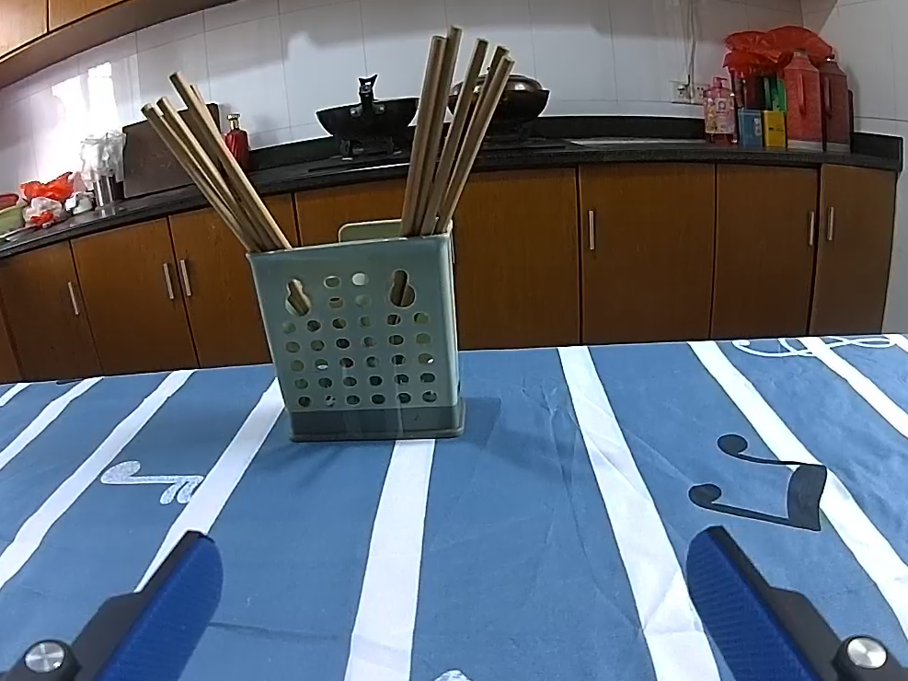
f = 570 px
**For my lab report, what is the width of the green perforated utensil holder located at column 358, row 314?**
12.6 centimetres.

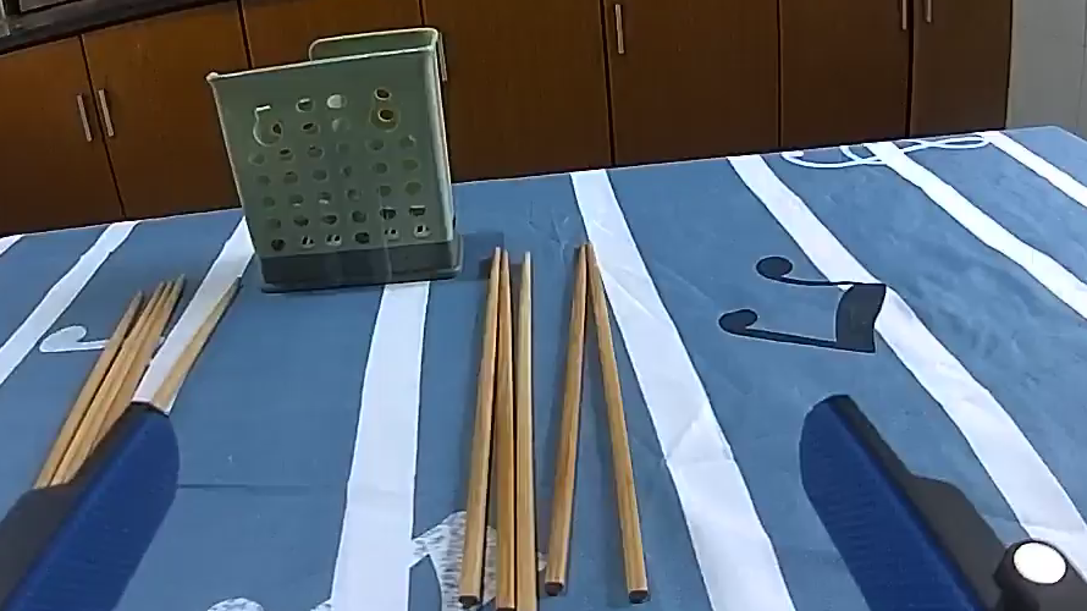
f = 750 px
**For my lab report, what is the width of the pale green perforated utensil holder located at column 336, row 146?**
12.7 centimetres.

